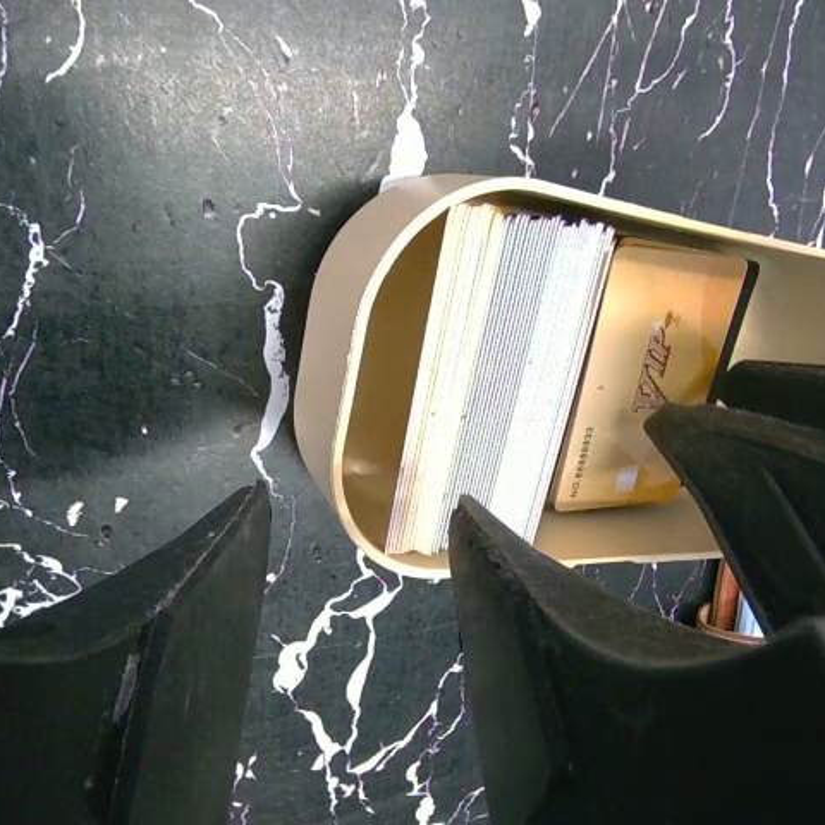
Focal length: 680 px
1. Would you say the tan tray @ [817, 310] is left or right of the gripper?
right
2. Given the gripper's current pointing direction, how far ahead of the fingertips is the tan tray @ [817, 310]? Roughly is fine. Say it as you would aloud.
nine centimetres
